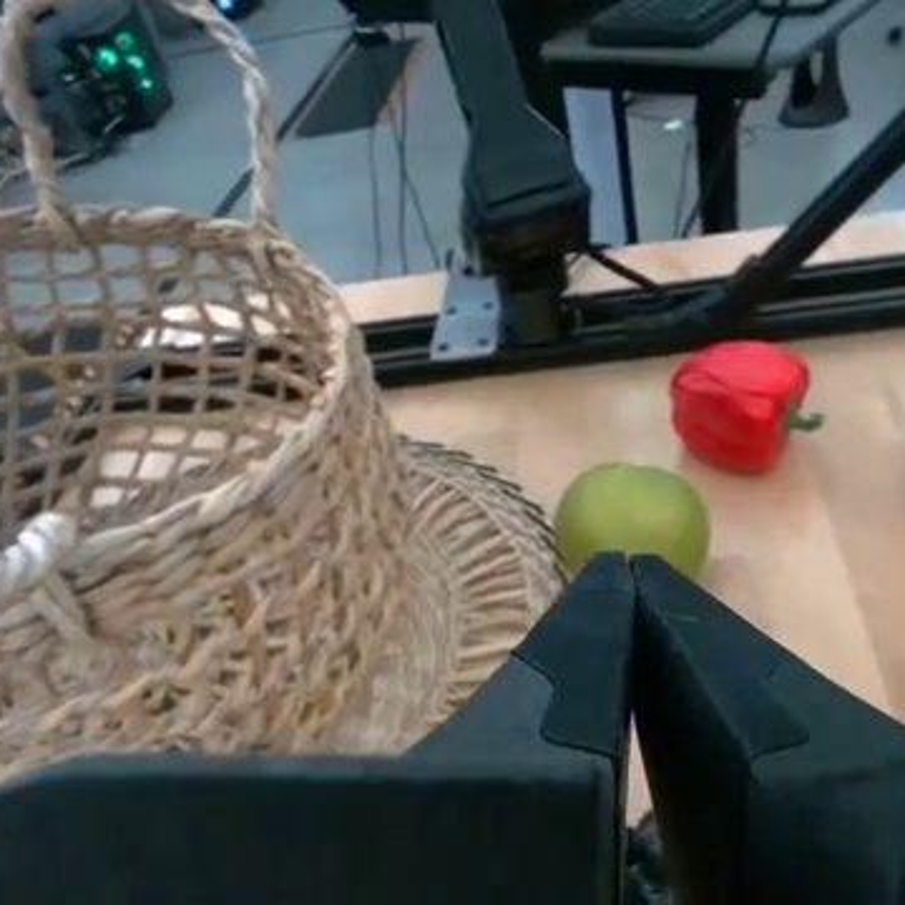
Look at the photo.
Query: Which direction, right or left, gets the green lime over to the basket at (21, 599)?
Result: left
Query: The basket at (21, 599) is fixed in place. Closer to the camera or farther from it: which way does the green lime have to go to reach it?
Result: closer
